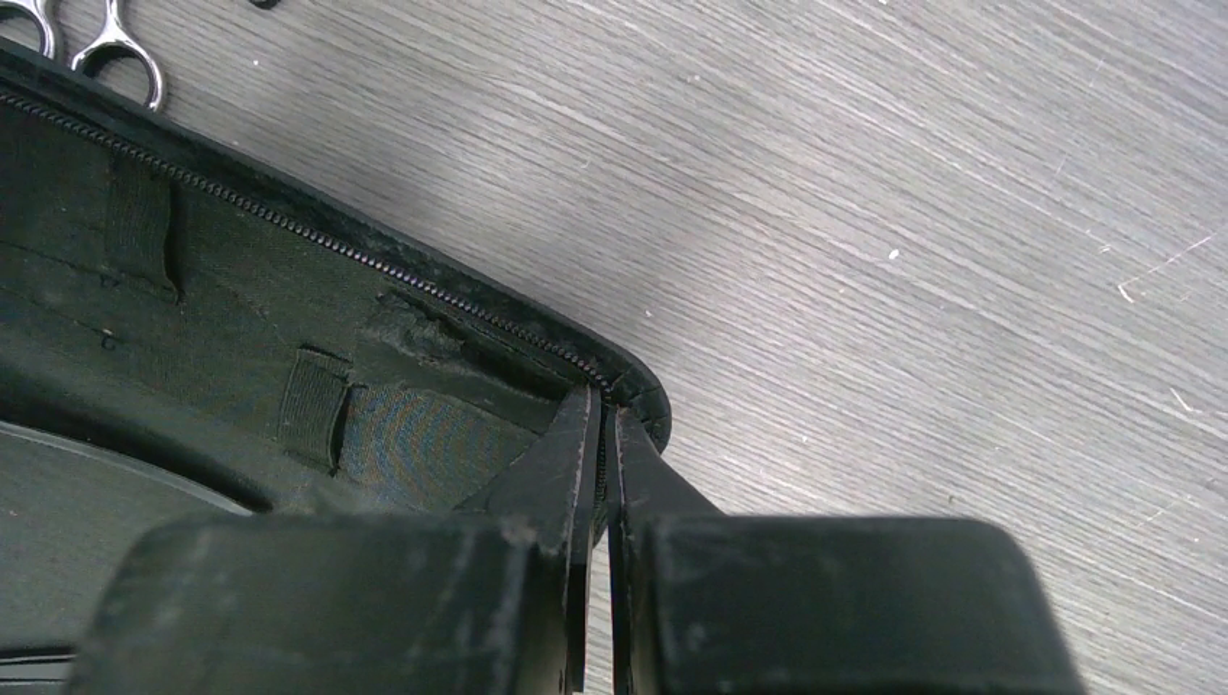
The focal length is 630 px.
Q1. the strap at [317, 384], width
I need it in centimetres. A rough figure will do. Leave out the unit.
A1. 2

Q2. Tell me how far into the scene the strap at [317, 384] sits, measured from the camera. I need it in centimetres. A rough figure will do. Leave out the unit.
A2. 18

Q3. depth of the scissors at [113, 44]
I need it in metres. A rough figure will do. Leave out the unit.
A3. 0.19

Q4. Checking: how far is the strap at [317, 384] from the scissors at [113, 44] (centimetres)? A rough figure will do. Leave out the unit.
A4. 12

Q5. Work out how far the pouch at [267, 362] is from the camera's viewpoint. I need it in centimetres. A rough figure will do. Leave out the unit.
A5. 18

